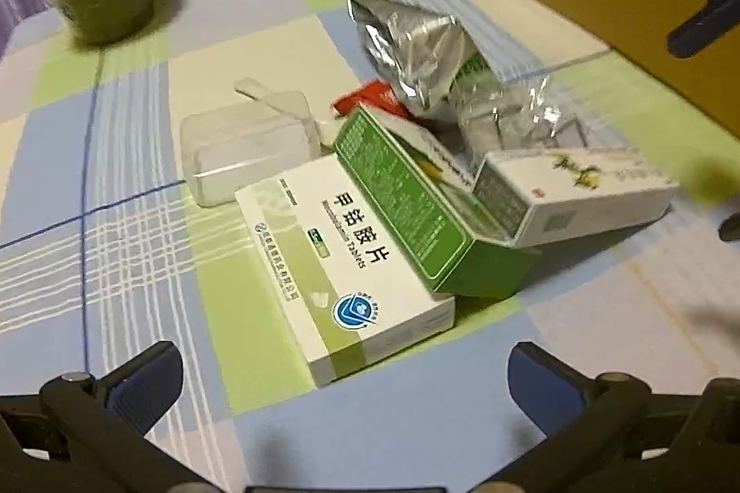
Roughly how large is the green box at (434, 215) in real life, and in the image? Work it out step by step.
Physical size ≈ 12.4 cm
Edge pixels: (350, 115), (504, 297)
Apparent size = √((504 - 350)² + (297 - 115)²) = 238 px
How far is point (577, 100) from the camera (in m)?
0.35
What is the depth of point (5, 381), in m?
0.24
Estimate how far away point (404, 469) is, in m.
0.20
